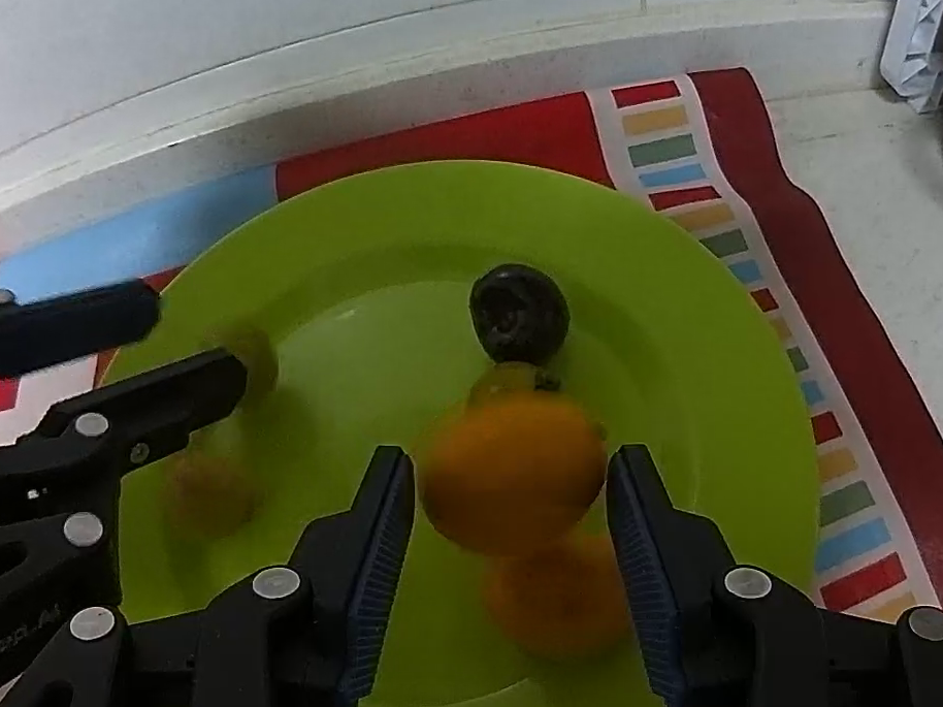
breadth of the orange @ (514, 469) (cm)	3.5
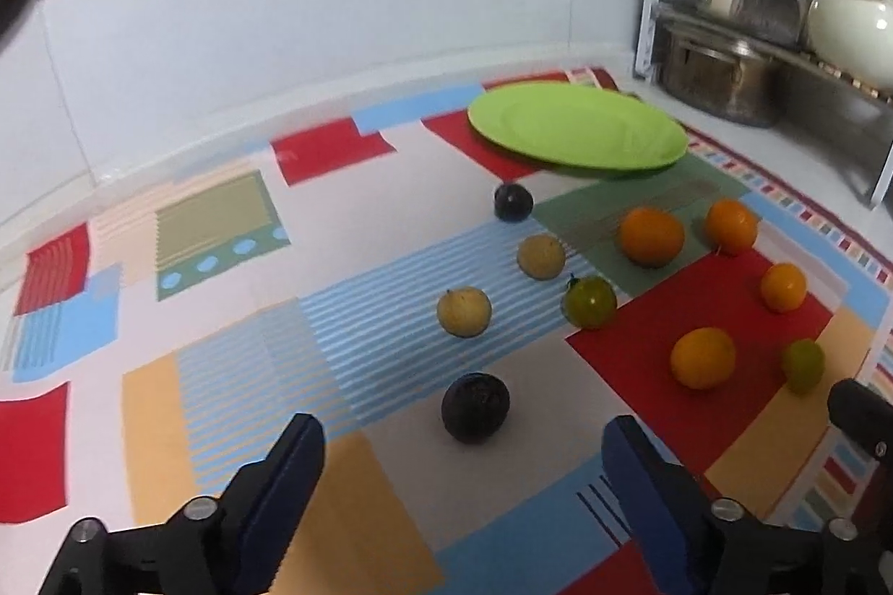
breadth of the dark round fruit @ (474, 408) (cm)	3.1
